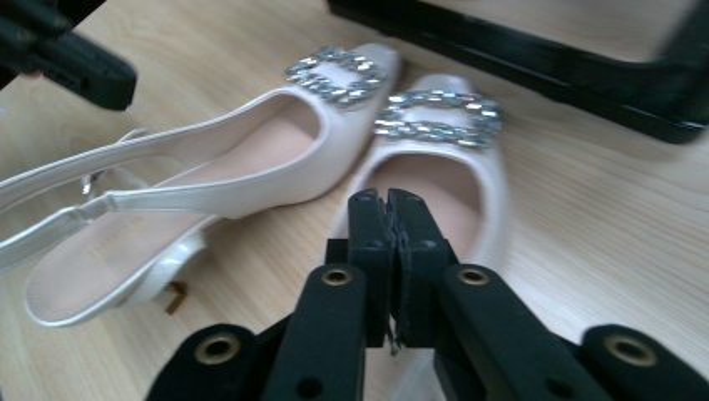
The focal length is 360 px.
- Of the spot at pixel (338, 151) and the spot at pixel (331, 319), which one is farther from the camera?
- The spot at pixel (338, 151).
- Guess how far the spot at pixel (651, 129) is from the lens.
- 183 mm.
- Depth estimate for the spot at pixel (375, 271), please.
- 79 mm.
